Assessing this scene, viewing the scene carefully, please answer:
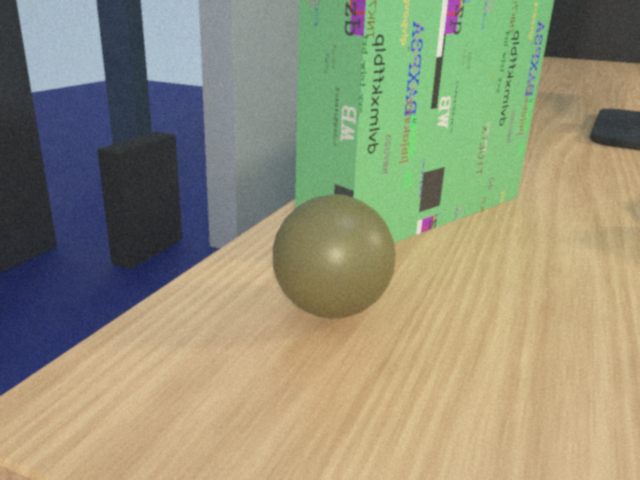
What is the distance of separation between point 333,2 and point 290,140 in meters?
2.060

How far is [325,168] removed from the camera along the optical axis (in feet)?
1.118

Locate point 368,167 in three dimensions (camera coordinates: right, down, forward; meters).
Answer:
(0.028, -0.042, 0.329)

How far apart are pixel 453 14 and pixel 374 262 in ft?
0.571

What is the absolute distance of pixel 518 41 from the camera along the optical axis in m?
0.390

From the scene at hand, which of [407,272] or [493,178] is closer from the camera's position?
[407,272]

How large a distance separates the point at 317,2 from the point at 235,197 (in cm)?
173.5

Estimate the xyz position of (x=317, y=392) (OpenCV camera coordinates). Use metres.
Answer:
(-0.001, 0.062, 0.230)

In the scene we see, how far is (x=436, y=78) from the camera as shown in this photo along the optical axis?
1.128 feet

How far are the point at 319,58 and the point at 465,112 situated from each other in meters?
0.113

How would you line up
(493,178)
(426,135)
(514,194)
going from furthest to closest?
(514,194)
(493,178)
(426,135)

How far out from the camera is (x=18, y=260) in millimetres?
1948

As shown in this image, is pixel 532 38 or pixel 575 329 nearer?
pixel 575 329

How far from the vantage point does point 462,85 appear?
0.364 meters

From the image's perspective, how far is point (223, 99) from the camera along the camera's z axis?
6.224ft

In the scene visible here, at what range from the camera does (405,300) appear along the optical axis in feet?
0.991

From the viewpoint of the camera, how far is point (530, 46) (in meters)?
0.403

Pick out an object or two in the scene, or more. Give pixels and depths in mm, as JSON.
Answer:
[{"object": "ball", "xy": [334, 256], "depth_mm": 248}]
